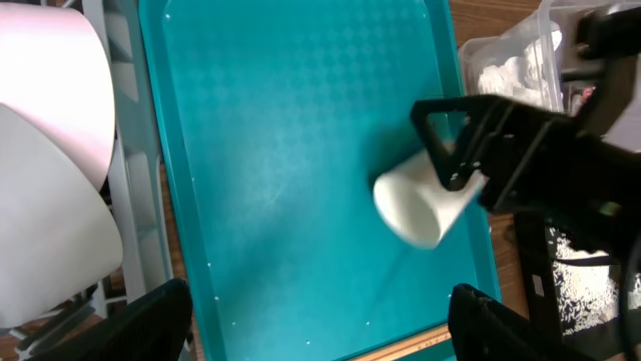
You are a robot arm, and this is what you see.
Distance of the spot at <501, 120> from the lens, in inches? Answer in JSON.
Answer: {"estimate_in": 7.6}
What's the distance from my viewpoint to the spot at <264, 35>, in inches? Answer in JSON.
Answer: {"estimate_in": 12.0}
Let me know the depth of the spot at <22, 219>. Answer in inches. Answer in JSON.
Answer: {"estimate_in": 5.0}
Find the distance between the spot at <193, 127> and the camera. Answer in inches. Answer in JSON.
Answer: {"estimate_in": 11.2}
